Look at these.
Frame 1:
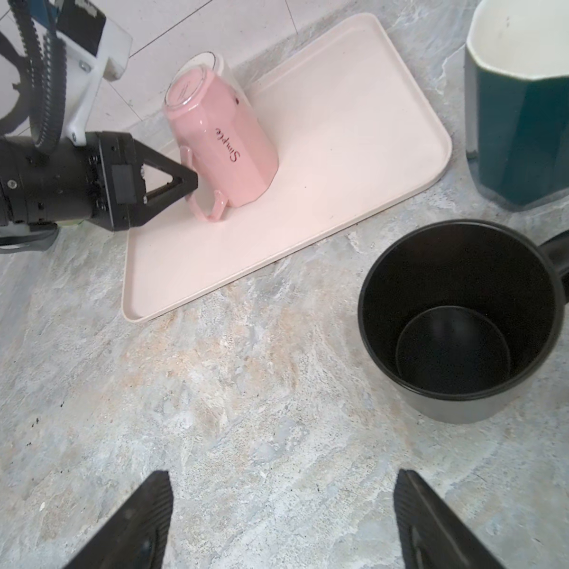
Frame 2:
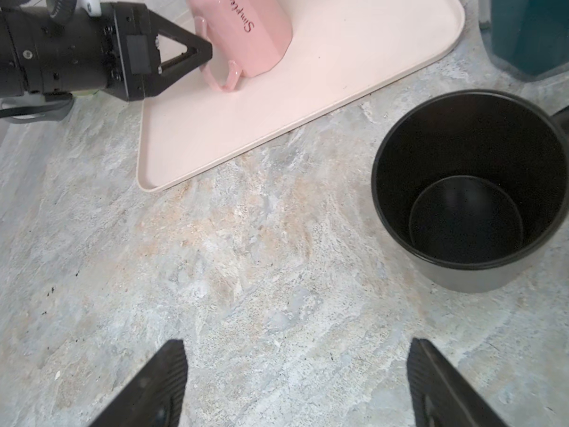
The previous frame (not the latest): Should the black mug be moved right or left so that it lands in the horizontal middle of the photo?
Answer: left
